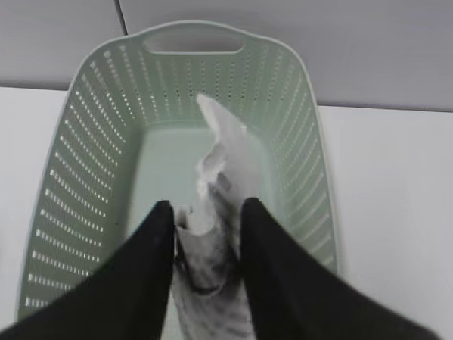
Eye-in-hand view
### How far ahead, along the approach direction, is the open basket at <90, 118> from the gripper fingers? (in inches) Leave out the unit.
5.2

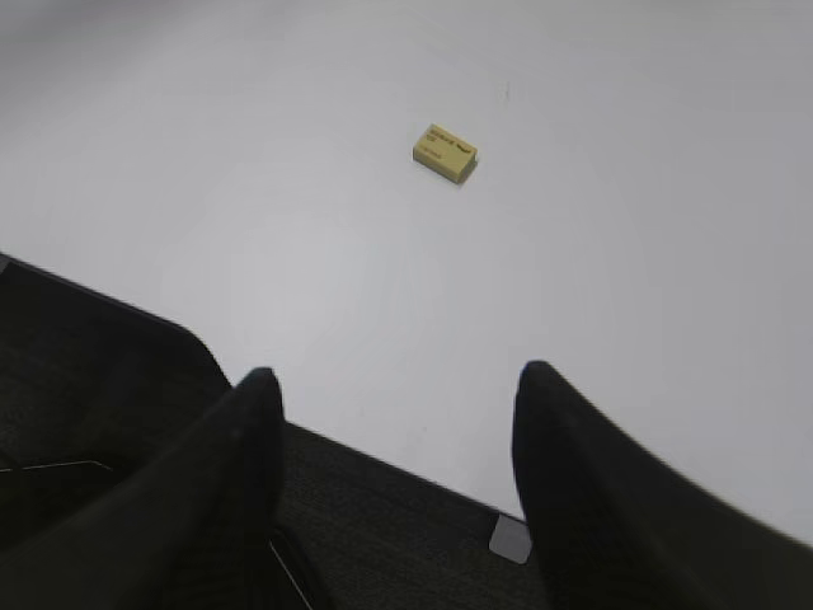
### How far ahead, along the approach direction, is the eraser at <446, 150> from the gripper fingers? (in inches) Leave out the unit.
10.2

